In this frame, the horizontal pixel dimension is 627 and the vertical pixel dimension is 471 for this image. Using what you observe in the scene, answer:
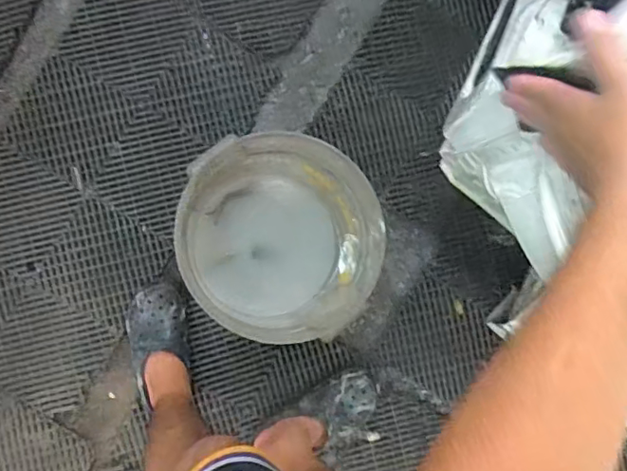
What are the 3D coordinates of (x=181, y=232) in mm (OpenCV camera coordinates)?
(-195, -5, 837)

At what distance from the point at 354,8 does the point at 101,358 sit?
0.84 metres

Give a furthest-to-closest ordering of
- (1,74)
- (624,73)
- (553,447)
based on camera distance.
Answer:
(1,74) > (624,73) > (553,447)

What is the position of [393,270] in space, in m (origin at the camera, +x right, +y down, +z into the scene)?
(0.159, 0.070, 1.159)

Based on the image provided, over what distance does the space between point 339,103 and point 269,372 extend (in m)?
0.54

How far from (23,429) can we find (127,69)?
70.0 cm

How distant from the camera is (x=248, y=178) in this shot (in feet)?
3.36

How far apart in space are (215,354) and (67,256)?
334 mm

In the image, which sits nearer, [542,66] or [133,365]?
[542,66]

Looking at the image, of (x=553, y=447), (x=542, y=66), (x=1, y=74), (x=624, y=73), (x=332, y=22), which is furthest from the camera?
(x=332, y=22)

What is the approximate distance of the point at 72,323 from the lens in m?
1.06

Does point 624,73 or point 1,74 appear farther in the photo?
point 1,74

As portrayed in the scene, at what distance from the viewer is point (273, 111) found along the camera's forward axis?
1.11 meters

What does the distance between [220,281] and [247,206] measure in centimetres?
14.5

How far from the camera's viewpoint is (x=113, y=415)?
1081mm

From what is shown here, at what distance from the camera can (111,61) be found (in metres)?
1.04

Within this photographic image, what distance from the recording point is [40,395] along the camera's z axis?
1.04 meters

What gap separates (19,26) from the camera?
101.1 cm

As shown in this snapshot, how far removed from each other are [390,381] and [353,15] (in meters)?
0.73

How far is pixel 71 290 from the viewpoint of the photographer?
3.465 ft

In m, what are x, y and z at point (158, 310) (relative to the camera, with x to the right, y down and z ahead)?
(-0.281, 0.135, 1.023)

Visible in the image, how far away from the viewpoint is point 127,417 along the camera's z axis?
1.08 m
